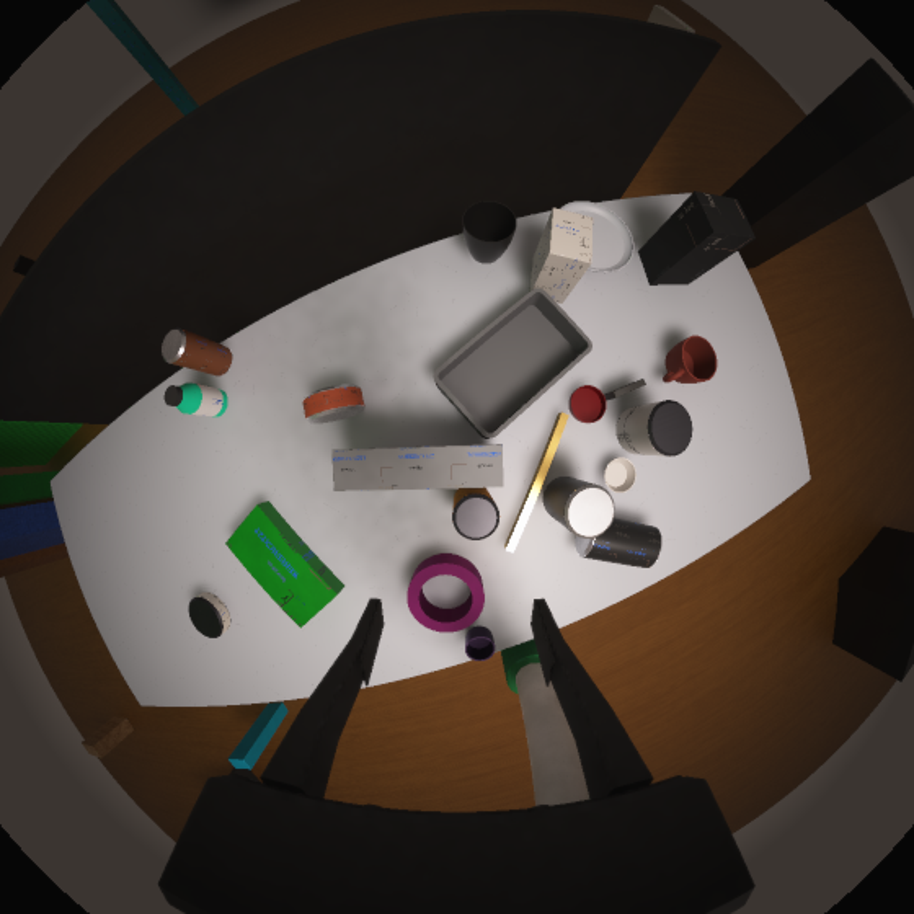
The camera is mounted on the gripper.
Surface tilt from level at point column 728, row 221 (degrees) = 0
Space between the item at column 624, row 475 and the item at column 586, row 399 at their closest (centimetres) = 6.2
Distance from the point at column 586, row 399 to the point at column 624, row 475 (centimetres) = 13.2
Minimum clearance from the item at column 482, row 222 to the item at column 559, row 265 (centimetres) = 3.9
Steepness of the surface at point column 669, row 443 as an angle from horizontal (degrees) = 1
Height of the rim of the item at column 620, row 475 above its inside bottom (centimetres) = 1.7
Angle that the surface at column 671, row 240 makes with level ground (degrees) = 90
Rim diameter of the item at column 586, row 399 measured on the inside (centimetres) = 5.4
